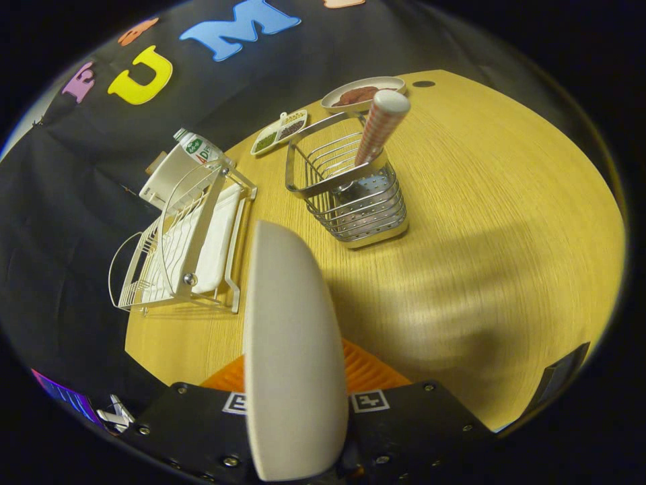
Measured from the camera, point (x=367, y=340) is 0.166 metres away.
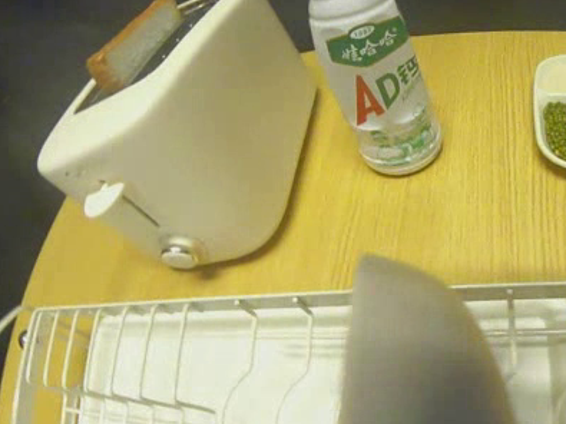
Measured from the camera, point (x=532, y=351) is 0.211 metres away.
